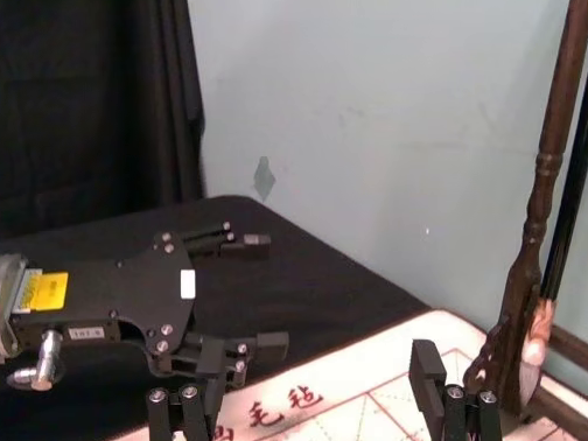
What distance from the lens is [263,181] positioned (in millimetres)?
752

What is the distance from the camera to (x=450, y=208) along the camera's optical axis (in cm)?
44.9

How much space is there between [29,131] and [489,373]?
2.575 feet

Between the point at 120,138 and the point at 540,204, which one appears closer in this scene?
the point at 540,204

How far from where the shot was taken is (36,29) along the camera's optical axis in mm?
732

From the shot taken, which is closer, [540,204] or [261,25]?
[540,204]

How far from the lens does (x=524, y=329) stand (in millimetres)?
276

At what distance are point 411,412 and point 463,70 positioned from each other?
11.46 inches

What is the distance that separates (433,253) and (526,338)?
220mm

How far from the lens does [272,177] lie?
2.387 feet

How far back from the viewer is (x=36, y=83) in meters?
0.756

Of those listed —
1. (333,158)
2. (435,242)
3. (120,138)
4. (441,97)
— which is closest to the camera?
(441,97)

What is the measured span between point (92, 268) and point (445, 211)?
32.8 centimetres

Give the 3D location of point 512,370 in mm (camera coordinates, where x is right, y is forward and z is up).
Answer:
(138, 290, -95)

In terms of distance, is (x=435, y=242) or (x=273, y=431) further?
(x=435, y=242)

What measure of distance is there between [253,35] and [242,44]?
0.041 meters

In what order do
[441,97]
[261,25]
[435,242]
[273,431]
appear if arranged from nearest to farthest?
[273,431] < [441,97] < [435,242] < [261,25]

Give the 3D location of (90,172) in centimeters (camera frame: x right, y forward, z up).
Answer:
(-37.9, 85.4, 9.1)

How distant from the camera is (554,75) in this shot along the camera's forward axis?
234 millimetres

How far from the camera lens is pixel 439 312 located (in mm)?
468

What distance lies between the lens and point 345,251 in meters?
0.602

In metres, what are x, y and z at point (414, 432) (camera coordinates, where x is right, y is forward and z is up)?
(0.087, 0.333, -0.153)

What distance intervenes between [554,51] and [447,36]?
101 mm
